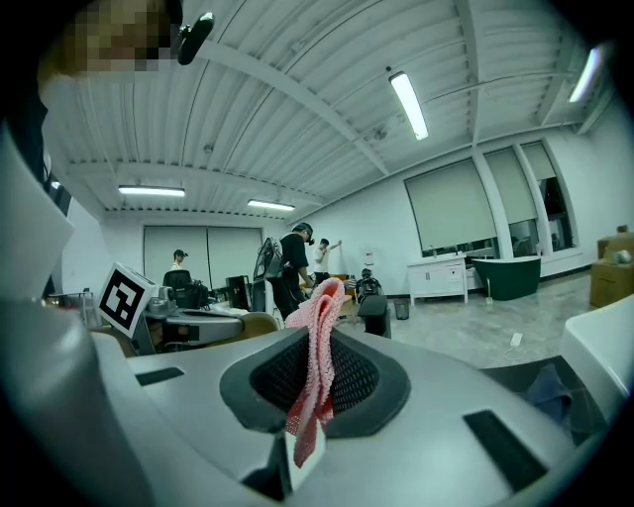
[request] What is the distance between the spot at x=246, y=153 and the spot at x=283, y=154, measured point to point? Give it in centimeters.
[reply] roughly 61.0 cm
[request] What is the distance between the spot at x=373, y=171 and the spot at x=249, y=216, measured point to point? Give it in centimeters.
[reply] roughly 377.1 cm
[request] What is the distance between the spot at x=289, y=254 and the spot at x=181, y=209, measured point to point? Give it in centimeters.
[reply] roughly 378.5 cm
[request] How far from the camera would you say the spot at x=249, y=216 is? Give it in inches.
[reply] roughly 173.7 in
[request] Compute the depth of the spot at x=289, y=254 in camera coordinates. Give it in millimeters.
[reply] roughly 1382 mm
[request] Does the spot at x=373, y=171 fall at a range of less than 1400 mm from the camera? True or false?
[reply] false
